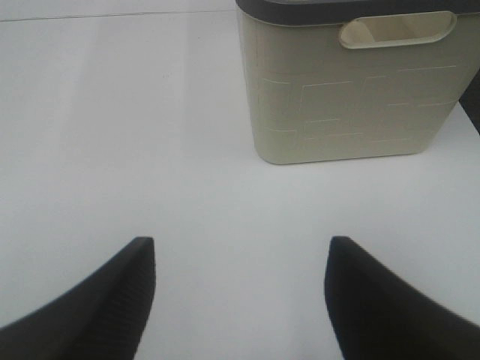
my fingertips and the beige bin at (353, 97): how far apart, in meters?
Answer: 0.273 meters
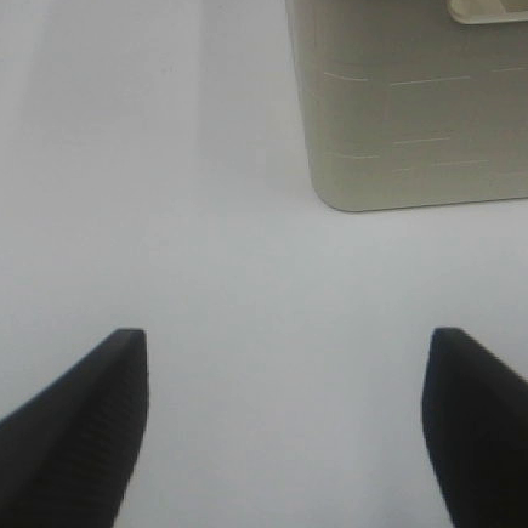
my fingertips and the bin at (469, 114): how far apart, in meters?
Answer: 0.278 meters
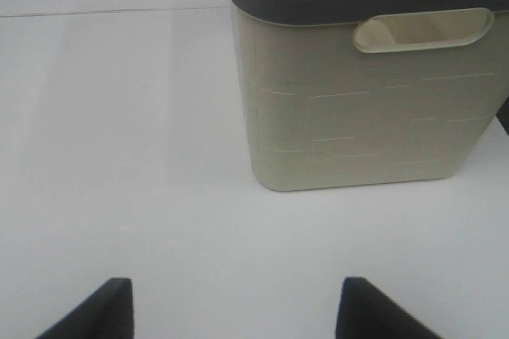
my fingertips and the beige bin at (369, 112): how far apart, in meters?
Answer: 0.273 meters
